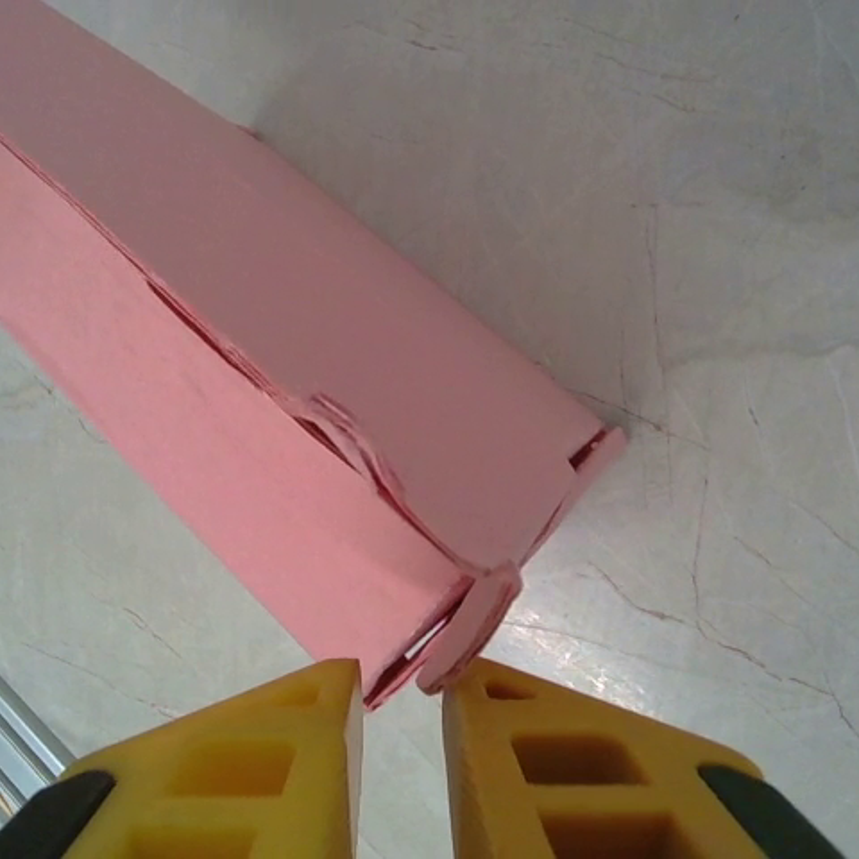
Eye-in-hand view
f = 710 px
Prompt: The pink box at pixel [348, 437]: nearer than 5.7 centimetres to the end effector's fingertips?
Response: yes

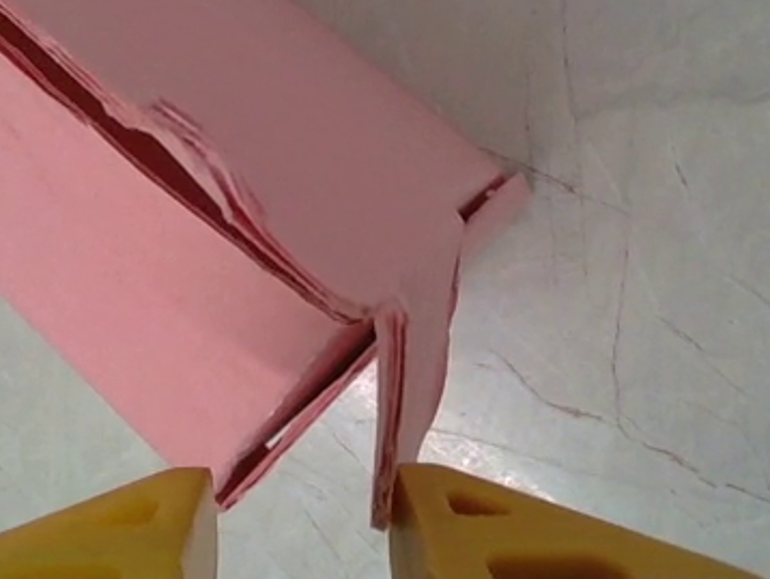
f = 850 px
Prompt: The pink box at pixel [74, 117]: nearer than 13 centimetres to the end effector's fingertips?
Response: yes

